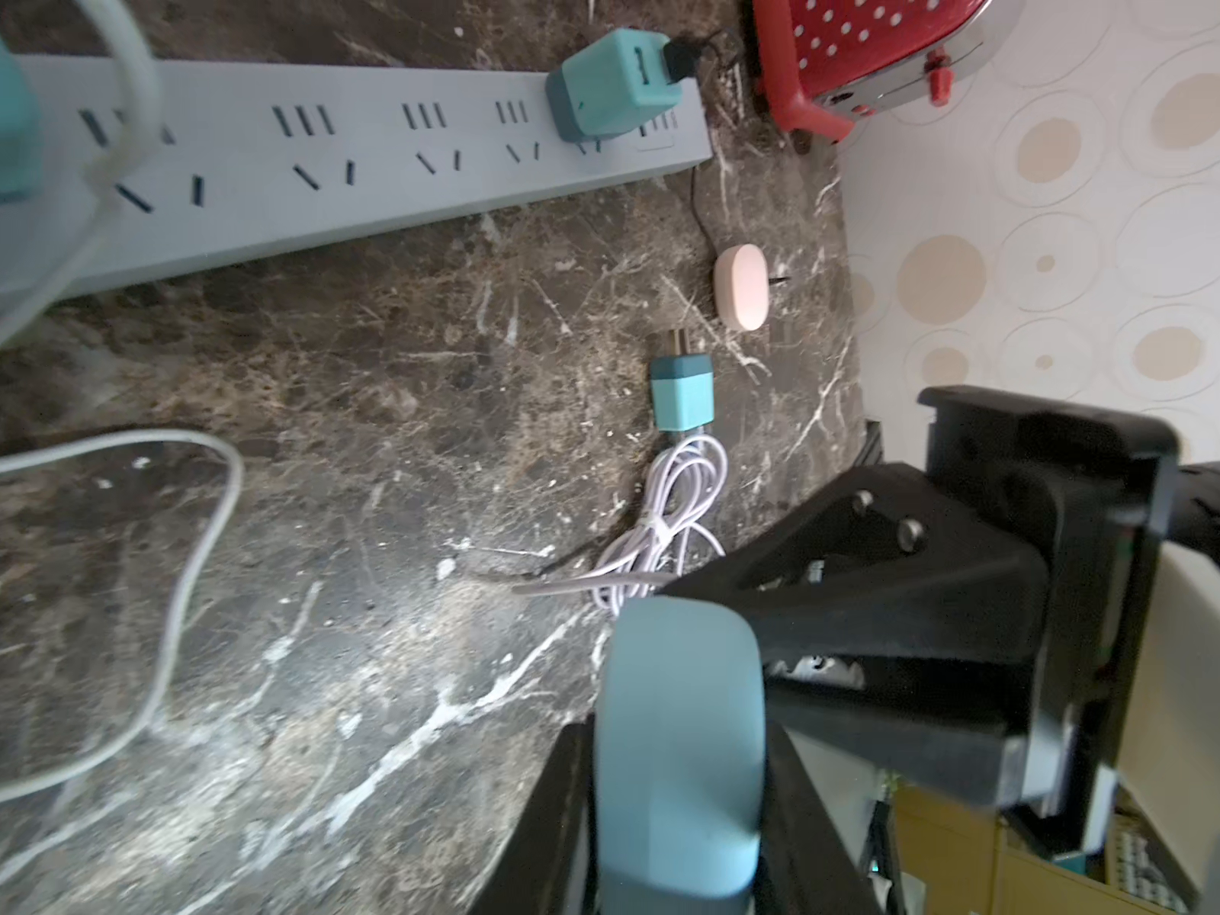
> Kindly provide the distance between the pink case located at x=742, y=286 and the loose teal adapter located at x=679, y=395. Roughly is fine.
About 4 inches.
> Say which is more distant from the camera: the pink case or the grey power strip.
Farther: the pink case
